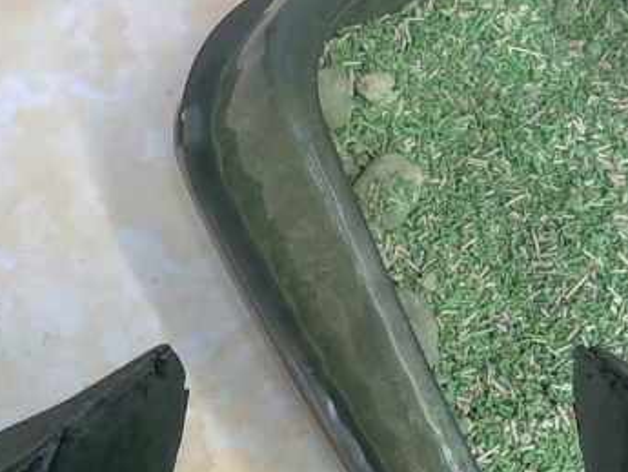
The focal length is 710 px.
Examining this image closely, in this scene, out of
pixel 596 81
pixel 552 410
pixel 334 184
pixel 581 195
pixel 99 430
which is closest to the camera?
pixel 99 430

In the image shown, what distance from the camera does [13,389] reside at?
0.273 m

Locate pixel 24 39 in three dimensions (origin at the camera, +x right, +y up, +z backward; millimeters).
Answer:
(-118, 80, -305)

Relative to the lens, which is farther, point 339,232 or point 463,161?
point 463,161

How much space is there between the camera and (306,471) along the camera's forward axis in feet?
0.934

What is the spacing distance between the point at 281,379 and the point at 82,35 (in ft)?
0.543

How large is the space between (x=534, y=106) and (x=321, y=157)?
0.164 metres

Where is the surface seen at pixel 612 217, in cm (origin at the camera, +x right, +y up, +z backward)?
(13.1, 0.8, -30.2)

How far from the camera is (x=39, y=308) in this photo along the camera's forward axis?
28.1cm

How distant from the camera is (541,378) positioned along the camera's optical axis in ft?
0.919

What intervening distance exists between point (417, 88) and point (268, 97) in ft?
0.424

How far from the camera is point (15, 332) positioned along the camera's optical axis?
278 millimetres

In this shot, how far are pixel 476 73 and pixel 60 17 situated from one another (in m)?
0.182

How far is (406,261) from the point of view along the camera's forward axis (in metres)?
0.293

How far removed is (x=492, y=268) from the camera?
296 millimetres

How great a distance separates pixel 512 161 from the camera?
0.314 metres

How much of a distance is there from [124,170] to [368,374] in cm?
14.4

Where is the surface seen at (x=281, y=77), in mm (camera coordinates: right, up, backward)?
(-9, 44, -202)

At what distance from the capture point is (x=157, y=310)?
0.289 meters

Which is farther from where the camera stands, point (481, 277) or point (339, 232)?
point (481, 277)

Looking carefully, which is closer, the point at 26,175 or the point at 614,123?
the point at 26,175

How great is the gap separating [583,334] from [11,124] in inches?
9.73

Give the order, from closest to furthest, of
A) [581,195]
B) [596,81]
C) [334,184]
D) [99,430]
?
[99,430] → [334,184] → [581,195] → [596,81]
